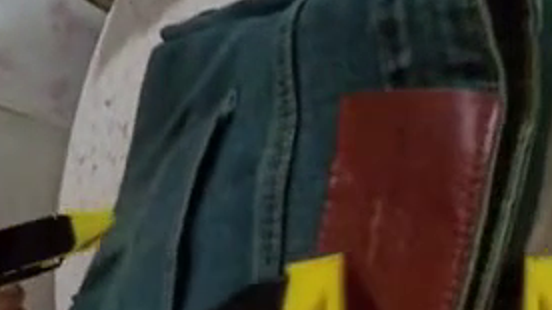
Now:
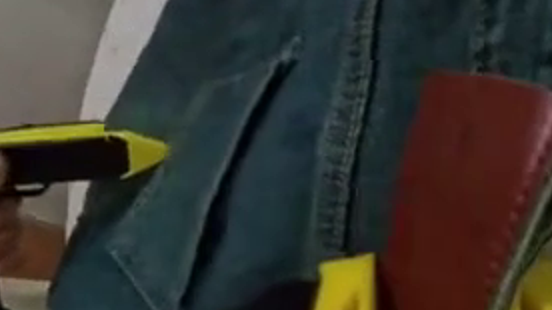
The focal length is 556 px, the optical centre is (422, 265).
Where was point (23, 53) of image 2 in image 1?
out of view
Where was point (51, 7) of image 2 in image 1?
[14, 140]
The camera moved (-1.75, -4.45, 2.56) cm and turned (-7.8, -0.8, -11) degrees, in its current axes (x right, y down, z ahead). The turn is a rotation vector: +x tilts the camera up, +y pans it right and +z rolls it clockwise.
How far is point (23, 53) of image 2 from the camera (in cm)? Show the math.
Match in image 1: out of view, so can't triangulate
Depth: about 197.0 cm
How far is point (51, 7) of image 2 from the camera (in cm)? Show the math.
Match in image 1: (14, 140)
Lens distortion: too large to triangulate
Depth: about 196.3 cm
